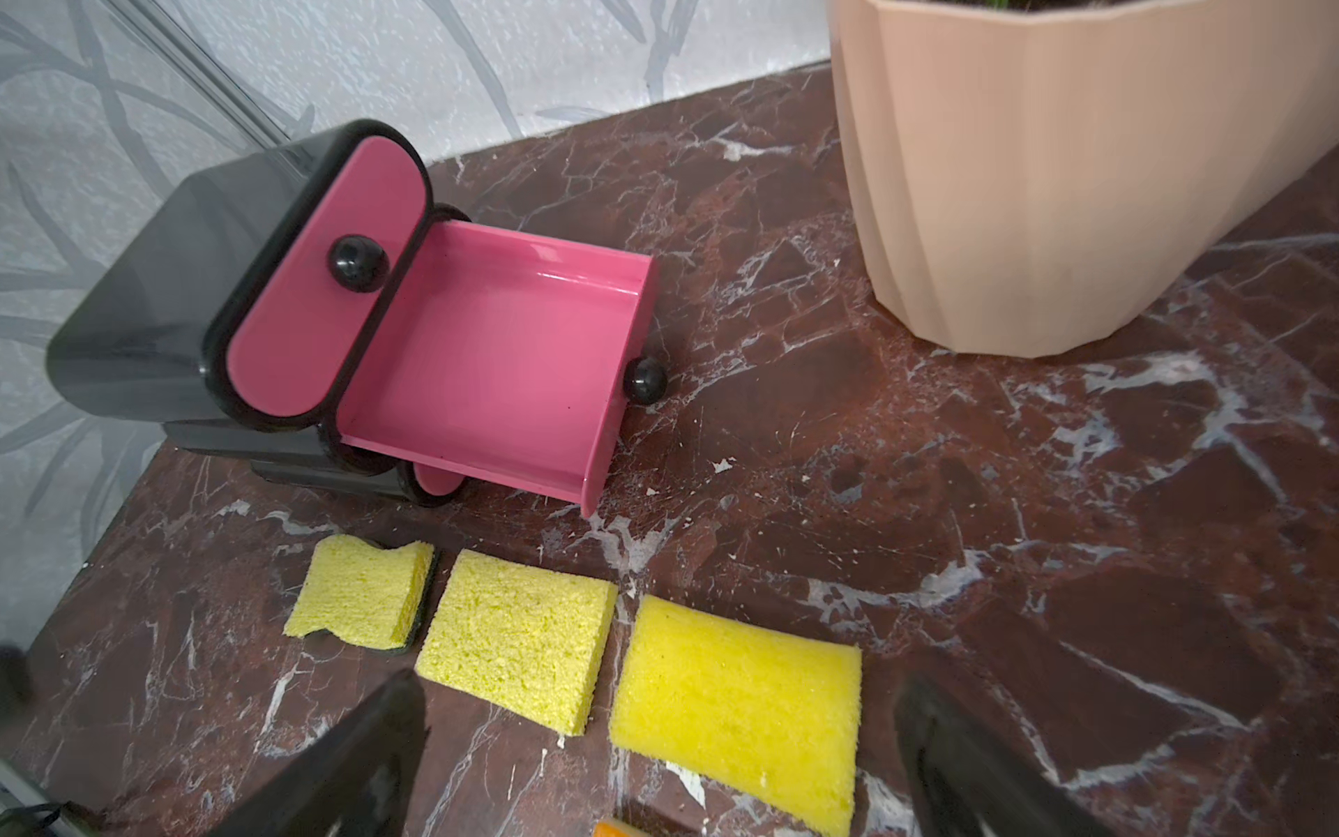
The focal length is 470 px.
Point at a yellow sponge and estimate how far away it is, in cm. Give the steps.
Pixel: (736, 702)
Edge pixels: (618, 686), (856, 745)
Size in pixels = sqrt((856 - 618)^2 + (745 - 686)^2) = 245 px
True size ≈ 11.6 cm
Depth = focal length * true size / size in pixels = 470 * 11.6 / 245 = 22.3 cm
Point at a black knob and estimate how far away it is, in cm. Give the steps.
Pixel: (360, 266)
Edge pixels: (346, 287), (370, 238)
Size in pixels = sqrt((370 - 346)^2 + (287 - 238)^2) = 55 px
True size ≈ 2.9 cm
Depth = focal length * true size / size in pixels = 470 * 2.9 / 55 = 24.8 cm
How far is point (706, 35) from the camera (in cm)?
48.9
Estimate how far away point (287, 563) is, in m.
0.407
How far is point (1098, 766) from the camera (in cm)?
19.1
